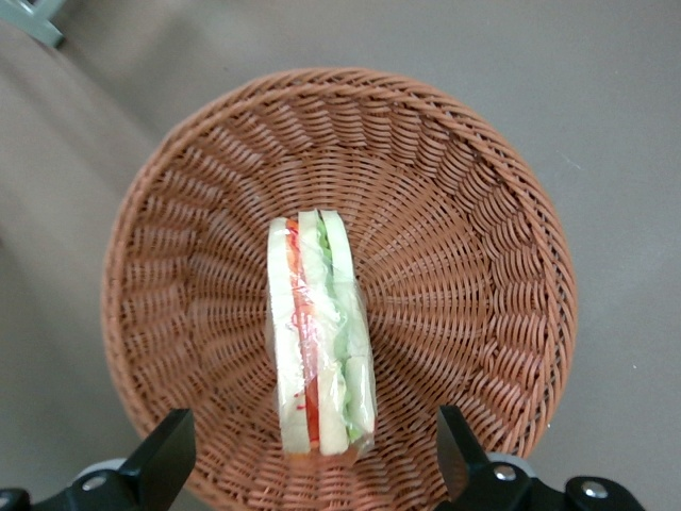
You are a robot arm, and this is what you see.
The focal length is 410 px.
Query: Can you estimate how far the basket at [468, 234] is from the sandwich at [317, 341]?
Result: About 0.137 m.
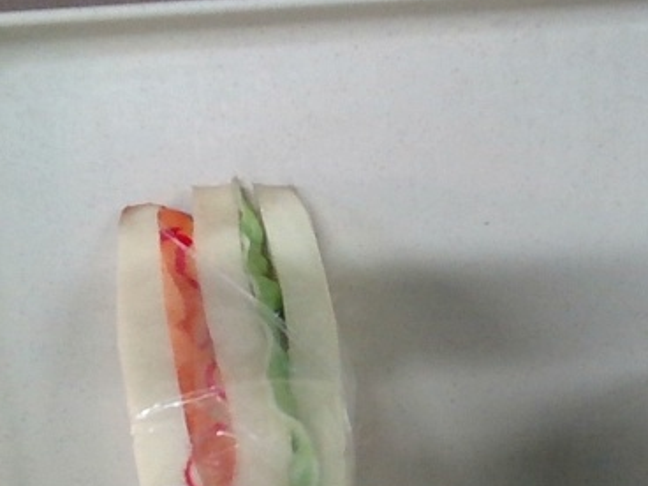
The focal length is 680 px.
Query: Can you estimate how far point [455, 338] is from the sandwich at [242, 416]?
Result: About 0.087 m.
